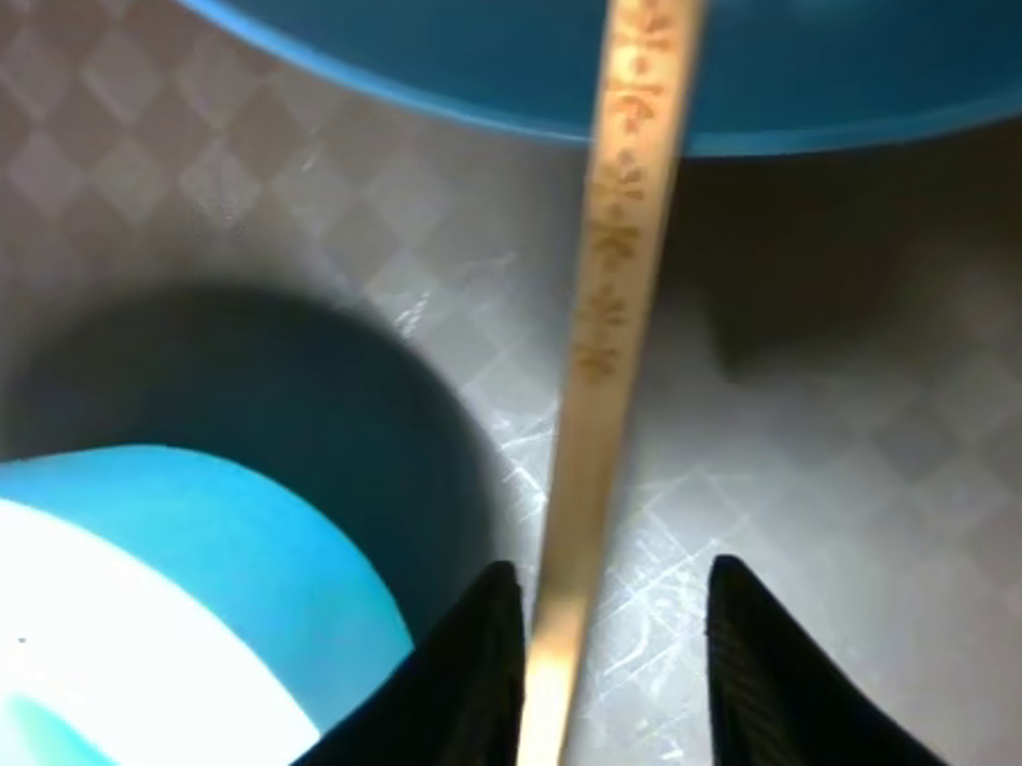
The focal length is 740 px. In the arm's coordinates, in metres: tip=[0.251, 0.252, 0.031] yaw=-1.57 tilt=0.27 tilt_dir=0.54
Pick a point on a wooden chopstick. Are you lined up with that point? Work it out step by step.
Wooden chopstick: at (617, 245)
Going straight down, the gripper lands at: (596, 623)
Error right in the image ≈ 0.005 m
Error up in the image ≈ 0.049 m
Image right, in the arm's axes = (cos(yaw), sin(yaw)) = (cos(-1.57), sin(-1.57)) = (0.001, -1.000)
Image up, in the arm's axes = (-sin(yaw), cos(yaw)) = (1.000, 0.001)
Move = error right × image right + error up × image up = 0.005 × (0.001, -1.000) + 0.049 × (1.000, 0.001) = (0.049, -0.005) m
Goal = tip + move = (0.251, 0.252) + (0.049, -0.005) = (0.300, 0.247) m
Length of the move = √(0.049² + (-0.005)²) = 0.049 m
Lined up (within 0.02 m)? 0.049 ≥ 0.02, so no
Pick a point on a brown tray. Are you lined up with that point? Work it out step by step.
Brown tray: at (970, 404)
Going straight down, the gripper lands at: (596, 623)
Error right in the image ≈ 0.056 m
Error up in the image ≈ 0.021 m
Image right, in the arm's axes = (cos(yaw), sin(yaw)) = (cos(-1.57), sin(-1.57)) = (0.001, -1.000)
Image up, in the arm's axes = (-sin(yaw), cos(yaw)) = (1.000, 0.001)
Move = error right × image right + error up × image up = 0.056 × (0.001, -1.000) + 0.021 × (1.000, 0.001) = (0.021, -0.056) m
Goal = tip + move = (0.251, 0.252) + (0.021, -0.056) = (0.272, 0.196) m
Length of the move = √(0.021² + (-0.056)²) = 0.060 m
Lined up (within 0.02 m)? 0.060 ≥ 0.02, so no
